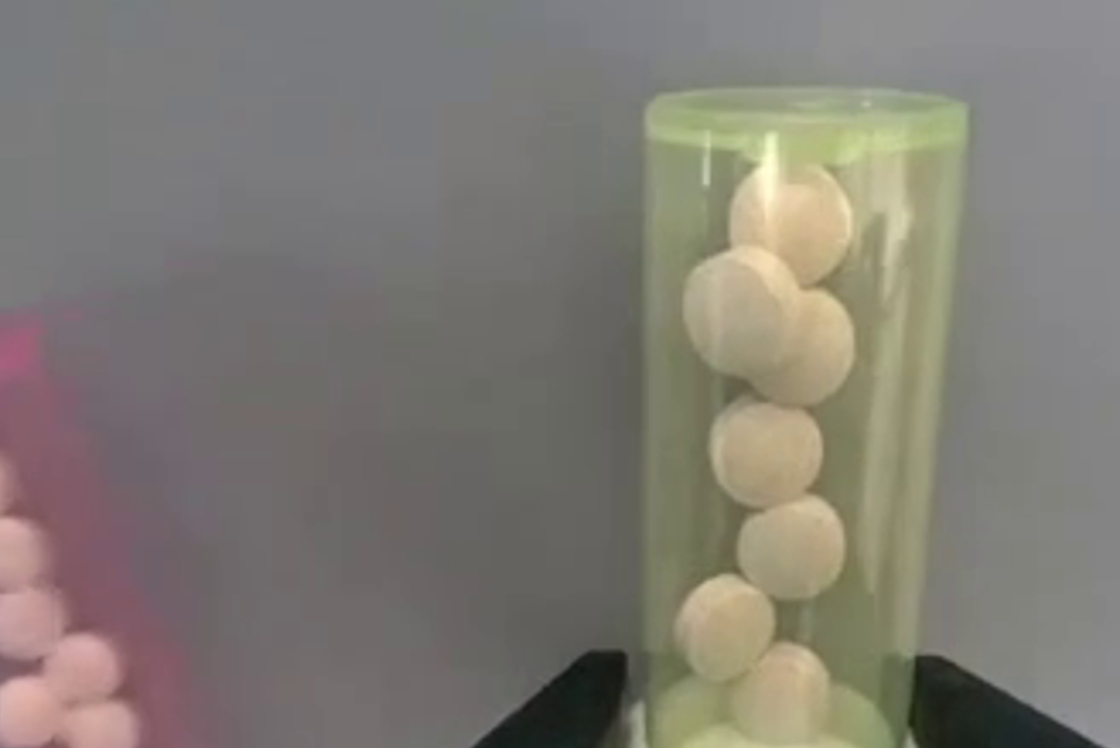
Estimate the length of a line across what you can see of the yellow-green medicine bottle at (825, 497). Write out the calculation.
Physical span ≈ 2.1 cm
Edge pixels: (645, 494), (925, 500)
Span in pixels = √((925 − 645)² + (500 − 494)²) = 280 px
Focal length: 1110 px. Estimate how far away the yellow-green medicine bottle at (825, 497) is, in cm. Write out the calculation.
Distance = focal length × physical span ÷ span in pixels = 1110 × 2.1 ÷ 280 = 8.3 cm
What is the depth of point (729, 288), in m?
0.074
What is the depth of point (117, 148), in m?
0.086
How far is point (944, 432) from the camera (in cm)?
10.3
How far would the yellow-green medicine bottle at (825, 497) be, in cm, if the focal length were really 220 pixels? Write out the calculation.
Distance = focal length × physical span ÷ span in pixels = 220 × 2.1 ÷ 280 = 1.6 cm
